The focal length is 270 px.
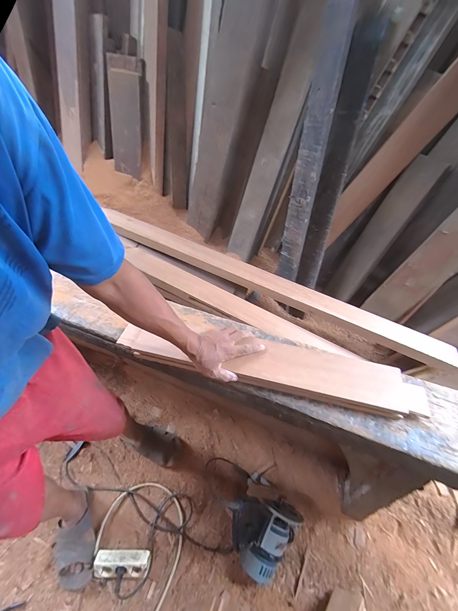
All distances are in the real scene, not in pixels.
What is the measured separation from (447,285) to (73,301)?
1.18 meters

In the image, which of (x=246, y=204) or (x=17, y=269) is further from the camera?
(x=246, y=204)

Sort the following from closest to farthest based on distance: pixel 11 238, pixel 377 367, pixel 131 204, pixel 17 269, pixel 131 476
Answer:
pixel 11 238
pixel 17 269
pixel 377 367
pixel 131 476
pixel 131 204

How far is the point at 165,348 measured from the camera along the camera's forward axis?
0.62 m

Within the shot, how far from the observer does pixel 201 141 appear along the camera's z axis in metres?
1.00

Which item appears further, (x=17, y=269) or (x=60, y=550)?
(x=60, y=550)

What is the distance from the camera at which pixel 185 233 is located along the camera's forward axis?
47.32 inches

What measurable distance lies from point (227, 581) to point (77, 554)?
47.1cm

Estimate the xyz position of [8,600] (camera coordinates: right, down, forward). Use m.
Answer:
(-0.646, 0.863, 0.776)

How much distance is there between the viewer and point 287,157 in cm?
89.5

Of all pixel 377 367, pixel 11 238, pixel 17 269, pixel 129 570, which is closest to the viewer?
pixel 11 238

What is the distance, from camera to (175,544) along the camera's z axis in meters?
0.86

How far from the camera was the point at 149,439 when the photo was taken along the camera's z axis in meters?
1.01

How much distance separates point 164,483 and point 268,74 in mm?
1403

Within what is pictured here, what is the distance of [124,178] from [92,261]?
99.7 cm

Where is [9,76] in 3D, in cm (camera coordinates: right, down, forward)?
(-17.4, -18.2, 21.1)

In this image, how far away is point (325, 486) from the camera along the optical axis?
0.93 meters

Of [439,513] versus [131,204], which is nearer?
[439,513]

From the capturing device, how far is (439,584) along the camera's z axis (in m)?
0.76

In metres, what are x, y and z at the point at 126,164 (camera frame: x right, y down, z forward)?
(-0.444, -0.610, 1.147)

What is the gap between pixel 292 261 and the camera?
1.05 metres

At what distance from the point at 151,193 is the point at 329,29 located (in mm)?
810

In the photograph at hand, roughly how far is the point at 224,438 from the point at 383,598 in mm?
630
